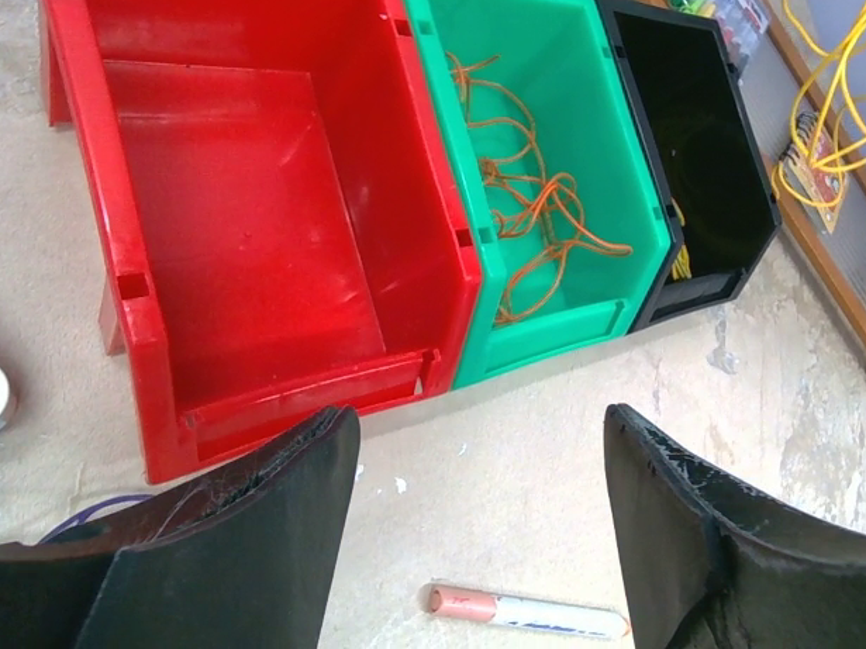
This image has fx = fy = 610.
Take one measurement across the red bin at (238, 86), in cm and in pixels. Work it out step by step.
Physical span ~ 12.1 cm
Edge pixels: (98, 228), (437, 131)
Span in the image = sqrt((437 - 98)**2 + (228 - 131)**2) = 353 px
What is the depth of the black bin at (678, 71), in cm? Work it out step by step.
Physical span ~ 18.2 cm
Edge pixels: (677, 13), (708, 304)
Span in the image = sqrt((708 - 677)**2 + (304 - 13)**2) = 293 px
Distance = focal length * physical span / span in the image = 610 * 18.2 / 293 = 37.9 cm
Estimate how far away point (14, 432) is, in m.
0.20
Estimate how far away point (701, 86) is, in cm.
39.8
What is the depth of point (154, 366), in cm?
16.9
